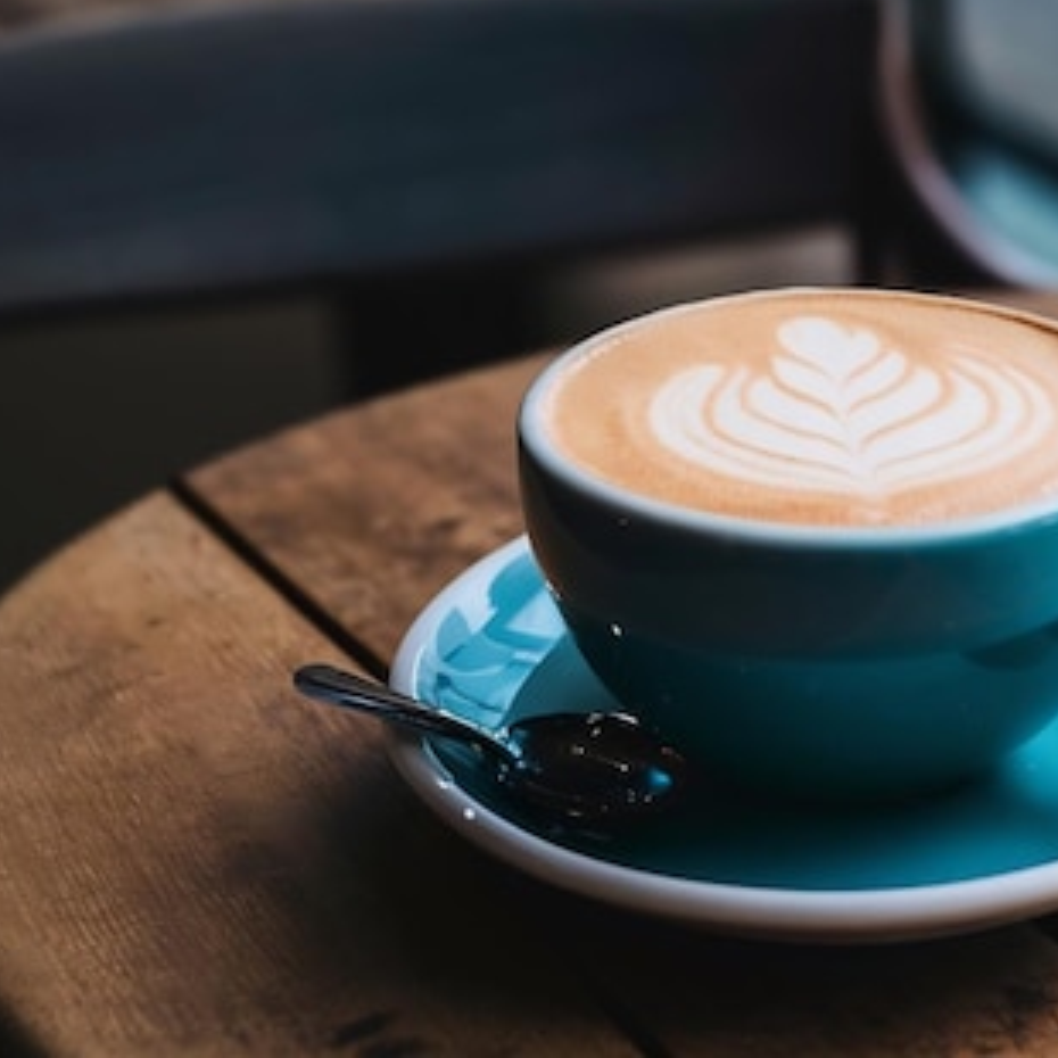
Could you tell me how far apart the teal coffee cup at 882,530 and the metal spoon at 534,749 really are?
8.2 centimetres
I'd like the distance from the camera to the teal coffee cup at 882,530.
60.0 centimetres
Determine the distance from the white saucer at 851,854 to the cup rim at 858,534.
5.9 centimetres
